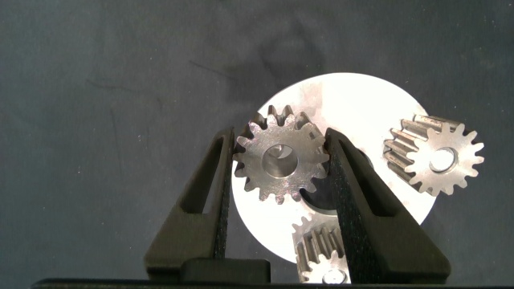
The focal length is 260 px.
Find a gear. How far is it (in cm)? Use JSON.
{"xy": [430, 156], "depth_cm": 13.8}
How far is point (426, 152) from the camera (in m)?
0.137
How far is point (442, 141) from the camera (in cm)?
13.6
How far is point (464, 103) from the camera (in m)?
0.166
